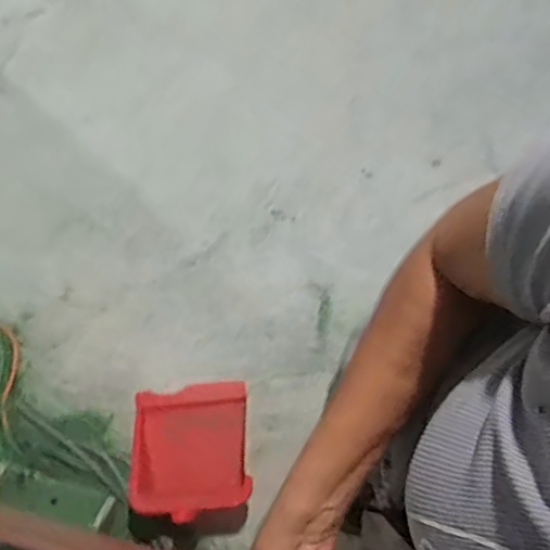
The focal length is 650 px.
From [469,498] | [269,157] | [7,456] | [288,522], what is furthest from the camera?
[269,157]

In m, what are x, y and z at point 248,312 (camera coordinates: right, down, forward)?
(-0.059, 0.087, 1.472)

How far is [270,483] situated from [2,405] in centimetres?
61.6

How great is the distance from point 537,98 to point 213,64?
3.421 ft

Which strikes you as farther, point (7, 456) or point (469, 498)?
point (7, 456)

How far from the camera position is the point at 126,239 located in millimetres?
1630

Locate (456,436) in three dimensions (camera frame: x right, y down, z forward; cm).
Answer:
(8.3, 7.4, 29.4)

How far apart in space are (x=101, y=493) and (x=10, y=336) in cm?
40.8

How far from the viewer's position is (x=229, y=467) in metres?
1.304

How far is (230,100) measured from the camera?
66.10 inches

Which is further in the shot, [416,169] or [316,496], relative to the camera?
[416,169]

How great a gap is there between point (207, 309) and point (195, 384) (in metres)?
0.169

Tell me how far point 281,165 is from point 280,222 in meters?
0.153

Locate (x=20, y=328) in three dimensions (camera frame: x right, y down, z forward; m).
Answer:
(-0.587, 0.123, 1.496)

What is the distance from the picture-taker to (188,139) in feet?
5.464

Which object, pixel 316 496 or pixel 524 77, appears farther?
pixel 524 77

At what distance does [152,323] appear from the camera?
1.425 meters

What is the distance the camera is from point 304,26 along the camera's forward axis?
1748mm

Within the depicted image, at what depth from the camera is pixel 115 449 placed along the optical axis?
1387mm

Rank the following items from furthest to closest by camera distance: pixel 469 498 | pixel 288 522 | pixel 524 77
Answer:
pixel 524 77
pixel 288 522
pixel 469 498

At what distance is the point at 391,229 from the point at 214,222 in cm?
43.1

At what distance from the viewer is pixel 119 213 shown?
64.71 inches

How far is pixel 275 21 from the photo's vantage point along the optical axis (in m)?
1.753
